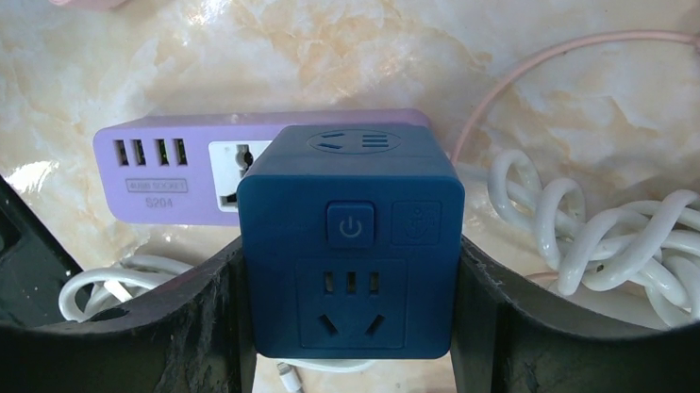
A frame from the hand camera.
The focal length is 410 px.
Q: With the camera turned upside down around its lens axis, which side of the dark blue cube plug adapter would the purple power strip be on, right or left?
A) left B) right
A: B) right
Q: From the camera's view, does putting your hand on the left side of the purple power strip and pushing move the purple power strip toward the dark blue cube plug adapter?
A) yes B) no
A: A) yes
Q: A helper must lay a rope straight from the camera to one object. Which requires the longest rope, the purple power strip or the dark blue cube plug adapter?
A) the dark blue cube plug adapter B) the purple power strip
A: B) the purple power strip
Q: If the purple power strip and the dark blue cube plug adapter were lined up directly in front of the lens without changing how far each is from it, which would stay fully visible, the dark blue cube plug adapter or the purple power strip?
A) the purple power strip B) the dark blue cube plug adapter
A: B) the dark blue cube plug adapter
